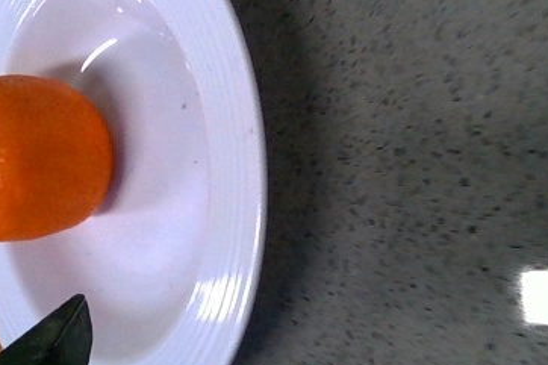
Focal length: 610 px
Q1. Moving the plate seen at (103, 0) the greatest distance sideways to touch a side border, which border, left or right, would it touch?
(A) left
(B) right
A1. (B)

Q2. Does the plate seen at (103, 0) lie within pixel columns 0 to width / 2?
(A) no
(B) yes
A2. (B)

